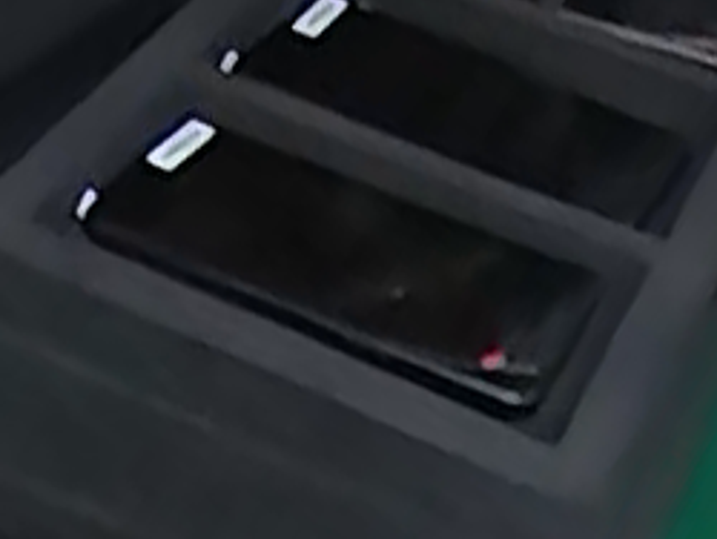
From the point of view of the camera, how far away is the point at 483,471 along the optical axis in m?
0.535

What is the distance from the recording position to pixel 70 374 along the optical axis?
0.580 metres

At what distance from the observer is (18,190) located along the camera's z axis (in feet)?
1.935

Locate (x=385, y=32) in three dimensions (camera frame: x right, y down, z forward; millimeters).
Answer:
(11, -96, 738)

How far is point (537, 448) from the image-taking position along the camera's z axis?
540 millimetres

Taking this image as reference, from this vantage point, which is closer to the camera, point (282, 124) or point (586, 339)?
point (586, 339)

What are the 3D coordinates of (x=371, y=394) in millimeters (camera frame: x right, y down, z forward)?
(4, 38, 551)

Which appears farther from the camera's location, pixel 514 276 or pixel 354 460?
pixel 514 276

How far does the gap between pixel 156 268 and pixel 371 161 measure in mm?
101

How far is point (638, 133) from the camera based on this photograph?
27.05 inches

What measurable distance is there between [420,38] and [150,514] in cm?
24.1

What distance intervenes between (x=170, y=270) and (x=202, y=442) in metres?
0.058

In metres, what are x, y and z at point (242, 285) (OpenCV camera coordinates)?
(-0.038, 0.005, 0.590)

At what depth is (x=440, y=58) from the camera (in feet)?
2.392

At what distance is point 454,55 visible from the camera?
72.9cm

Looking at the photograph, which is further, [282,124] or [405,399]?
[282,124]

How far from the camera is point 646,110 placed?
0.697 meters

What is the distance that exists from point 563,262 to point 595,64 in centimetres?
12.0

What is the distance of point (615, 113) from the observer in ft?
2.287

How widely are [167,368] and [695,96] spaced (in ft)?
0.819

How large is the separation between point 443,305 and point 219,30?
0.165 metres
